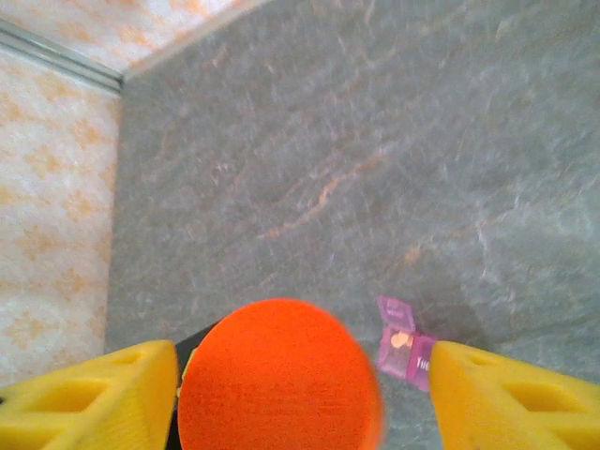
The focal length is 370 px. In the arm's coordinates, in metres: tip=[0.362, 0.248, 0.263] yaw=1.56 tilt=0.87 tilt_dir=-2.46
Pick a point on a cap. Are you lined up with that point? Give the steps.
Cap: pixel (279, 375)
Where the gripper would land if lowered straight down: (305, 359)
Error right in the picture ~ -0.004 m
Error up in the picture ~ -0.004 m
Picture right, in the arm's axes = (cos(yaw), sin(yaw)) = (cos(1.56), sin(1.56)) = (0.011, 1.000)
Picture up, in the arm's axes = (-sin(yaw), cos(yaw)) = (-1.000, 0.011)
Move = error right * picture right + error up * picture up = -0.004 * (0.011, 1.000) + (-0.004) * (-1.000, 0.011) = (0.004, -0.004) m
New position = tip + move = (0.362, 0.248) + (0.004, -0.004) = (0.366, 0.244) m
Length of the move = sqrt(0.004**2 + (-0.004)**2) = 0.006 m
Lined up (within 0.02 m)? 0.006 < 0.02, so yes
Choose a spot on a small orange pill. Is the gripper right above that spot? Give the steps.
Small orange pill: pixel (401, 342)
Where the gripper would land if lowered straight down: (305, 359)
Error right in the picture ~ -0.072 m (measured in the arm's xy plane; from this camera angle, the point appears right of the landing spot)
Error up in the picture ~ -0.029 m (measured in the arm's xy plane; from this camera angle, the point appears above the landing spot)
Picture right, in the arm's axes = (cos(yaw), sin(yaw)) = (cos(1.56), sin(1.56)) = (0.011, 1.000)
Picture up, in the arm's axes = (-sin(yaw), cos(yaw)) = (-1.000, 0.011)
Move = error right * picture right + error up * picture up = -0.072 * (0.011, 1.000) + (-0.029) * (-1.000, 0.011) = (0.028, -0.072) m
New position = tip + move = (0.362, 0.248) + (0.028, -0.072) = (0.390, 0.176) m
Length of the move = sqrt(0.028**2 + (-0.072)**2) = 0.077 m
Lined up (within 0.02 m)? 0.077 >= 0.02, so no
